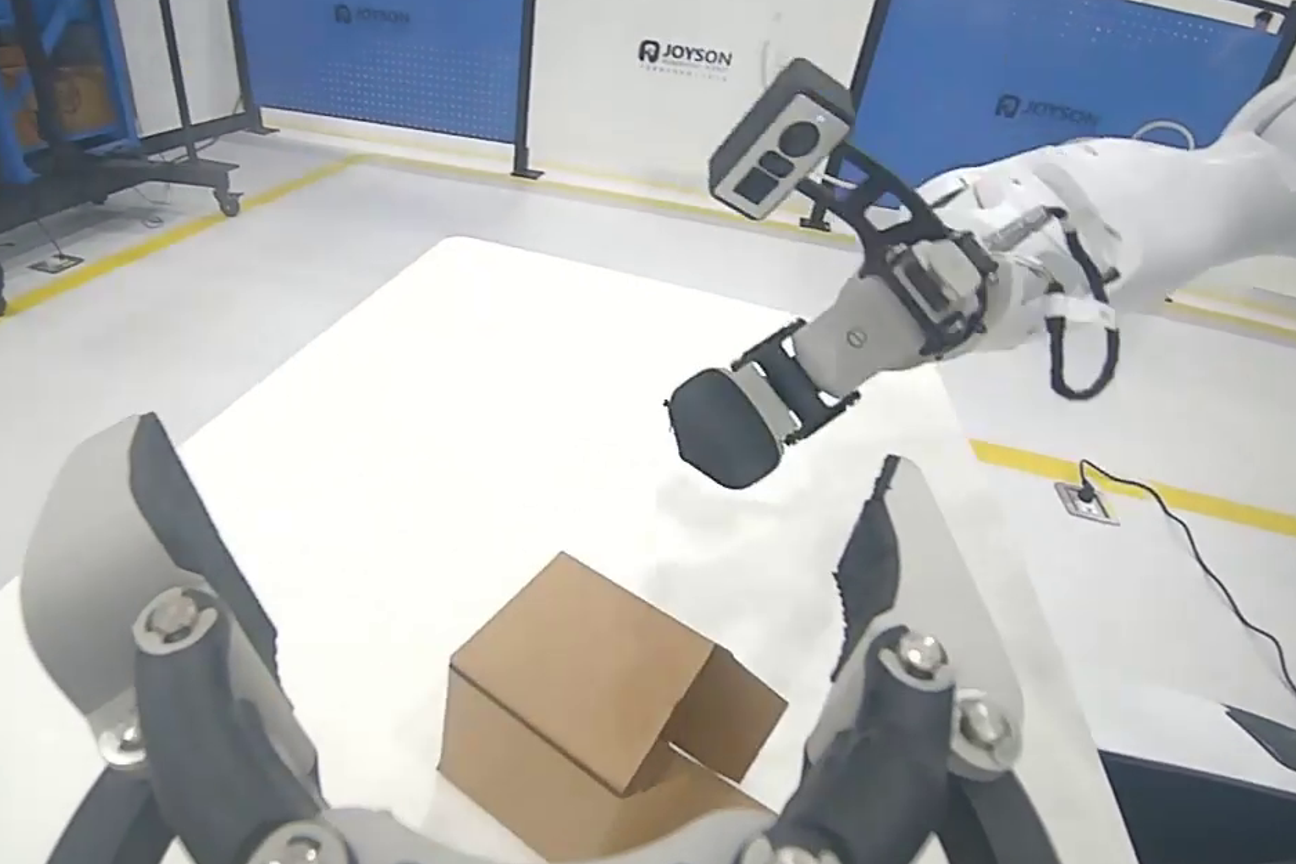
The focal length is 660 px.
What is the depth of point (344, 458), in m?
0.47
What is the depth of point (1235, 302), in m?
2.72
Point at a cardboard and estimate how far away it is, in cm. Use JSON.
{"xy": [593, 723], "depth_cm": 23.9}
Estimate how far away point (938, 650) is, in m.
0.08
